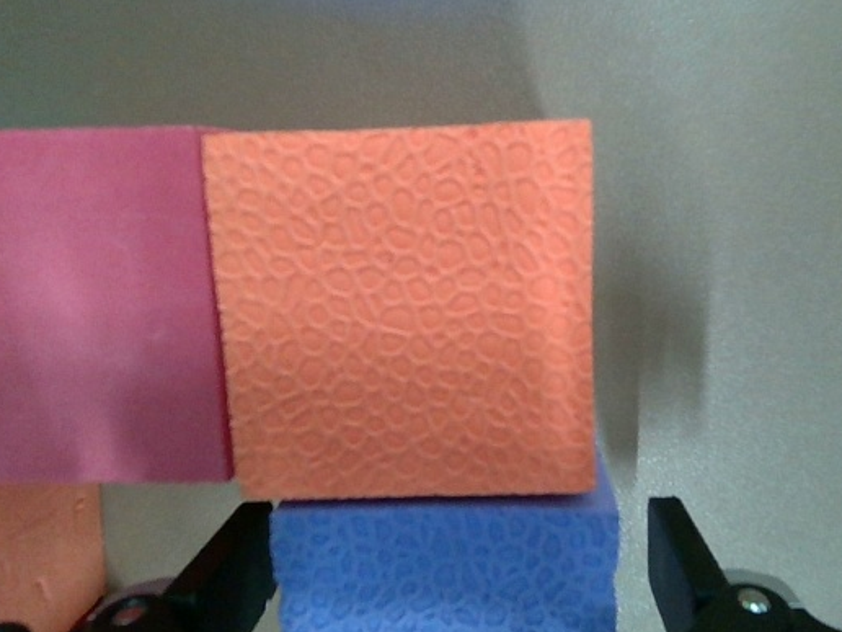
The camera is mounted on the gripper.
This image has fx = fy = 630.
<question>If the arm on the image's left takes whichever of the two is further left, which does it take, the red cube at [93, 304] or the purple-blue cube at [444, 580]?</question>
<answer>The red cube</answer>
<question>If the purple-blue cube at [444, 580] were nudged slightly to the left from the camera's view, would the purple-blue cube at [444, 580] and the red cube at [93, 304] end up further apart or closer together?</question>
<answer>Closer together</answer>
